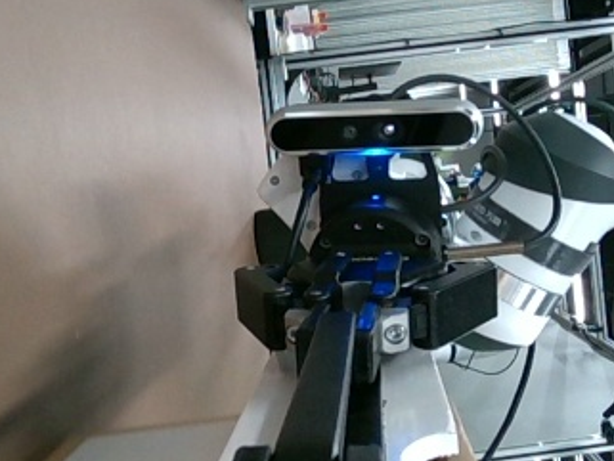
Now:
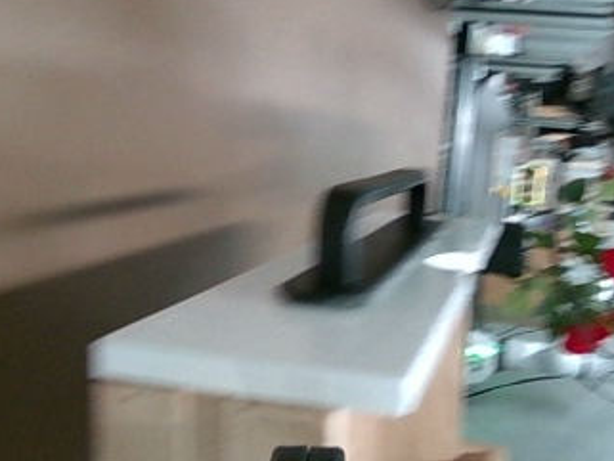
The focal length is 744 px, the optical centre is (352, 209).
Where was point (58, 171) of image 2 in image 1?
out of view
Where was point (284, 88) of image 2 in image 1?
[67, 34]
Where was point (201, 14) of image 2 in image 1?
out of view
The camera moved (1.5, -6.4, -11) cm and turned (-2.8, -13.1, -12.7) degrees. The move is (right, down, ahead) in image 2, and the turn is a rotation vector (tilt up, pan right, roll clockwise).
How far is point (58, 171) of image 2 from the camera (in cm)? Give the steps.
Same point in image 1: out of view, so can't triangulate
Depth by eye ≈ 33.0 cm
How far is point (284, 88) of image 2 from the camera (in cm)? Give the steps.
Same point in image 1: (67, 34)
Lens distortion: small
Corrected for the turn = (67, 34) rotated by (2.8, 13.1, 12.7) degrees = (292, -33)
Disparity in y = -33 − 88 = -121 px
Pixels from centre = -33 − 209 = -242 px
Depth = (focal length × move down − pixels from centre × move ahead) / disparity = (744 × (-6.4) − (-242) × (-11)) / (-121) = (-4761.6 − 2662) / (-121) = -7423.6 / (-121) = 61.4 cm
